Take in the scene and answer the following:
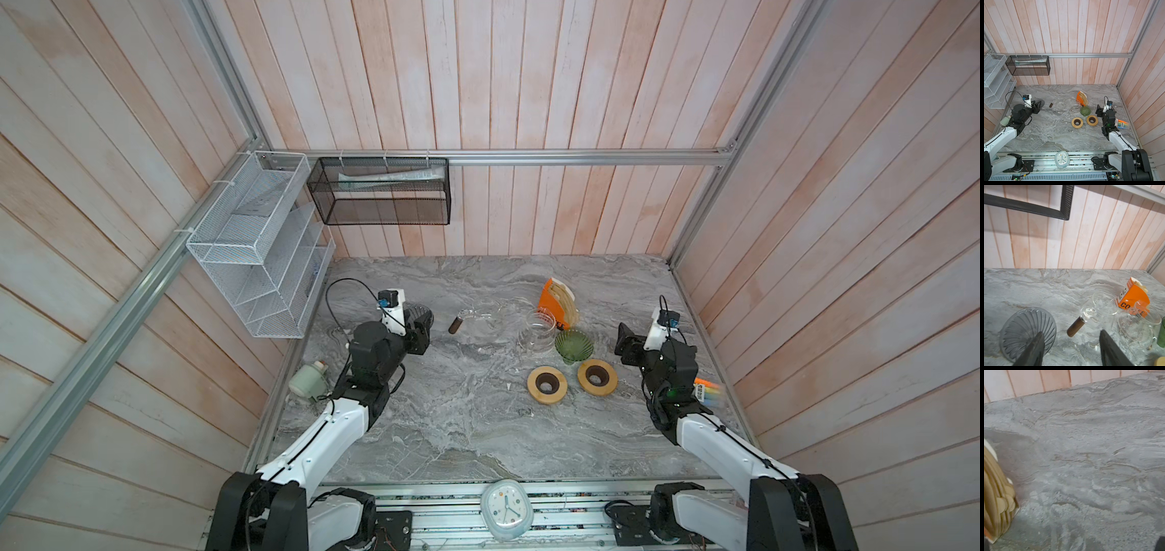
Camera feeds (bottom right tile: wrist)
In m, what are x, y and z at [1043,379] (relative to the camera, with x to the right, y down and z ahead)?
(-0.075, -0.180, 0.488)

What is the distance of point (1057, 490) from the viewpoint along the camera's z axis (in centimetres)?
32.6

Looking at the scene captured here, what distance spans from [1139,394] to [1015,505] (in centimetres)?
32.0

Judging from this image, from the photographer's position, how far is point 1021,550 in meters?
0.281

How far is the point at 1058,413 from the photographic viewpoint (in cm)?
44.6

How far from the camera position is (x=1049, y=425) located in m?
0.424

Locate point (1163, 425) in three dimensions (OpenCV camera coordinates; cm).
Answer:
(15.6, -6.1, 38.0)

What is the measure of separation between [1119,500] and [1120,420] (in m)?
0.158

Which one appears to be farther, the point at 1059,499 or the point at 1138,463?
the point at 1138,463

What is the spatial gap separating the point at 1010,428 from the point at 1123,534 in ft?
0.943

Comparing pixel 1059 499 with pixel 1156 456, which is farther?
pixel 1156 456

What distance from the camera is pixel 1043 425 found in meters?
0.429

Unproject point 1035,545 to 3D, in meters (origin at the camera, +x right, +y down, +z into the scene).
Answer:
(-0.049, 0.094, 0.282)

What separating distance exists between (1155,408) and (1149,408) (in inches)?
0.47

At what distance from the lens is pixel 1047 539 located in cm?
28.5

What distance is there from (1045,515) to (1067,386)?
0.311 m

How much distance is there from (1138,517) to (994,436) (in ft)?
0.978

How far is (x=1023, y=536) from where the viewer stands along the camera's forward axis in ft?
0.950

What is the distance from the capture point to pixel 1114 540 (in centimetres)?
27.4

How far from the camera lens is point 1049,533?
289 millimetres
